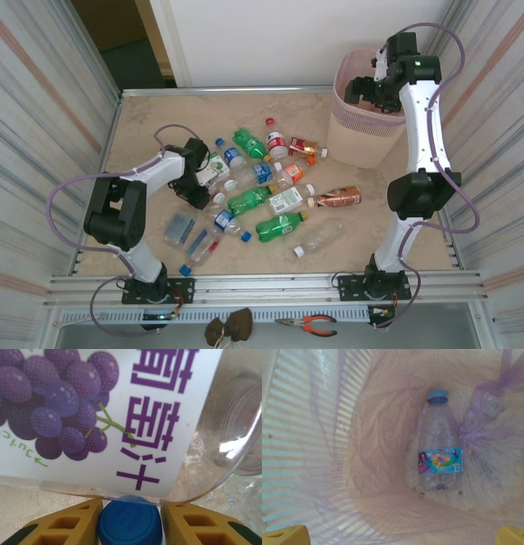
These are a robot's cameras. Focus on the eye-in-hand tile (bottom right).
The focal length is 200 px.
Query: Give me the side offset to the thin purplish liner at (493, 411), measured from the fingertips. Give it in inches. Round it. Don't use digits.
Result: right by six inches
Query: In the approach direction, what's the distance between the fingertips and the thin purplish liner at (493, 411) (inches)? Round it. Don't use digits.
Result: eleven inches
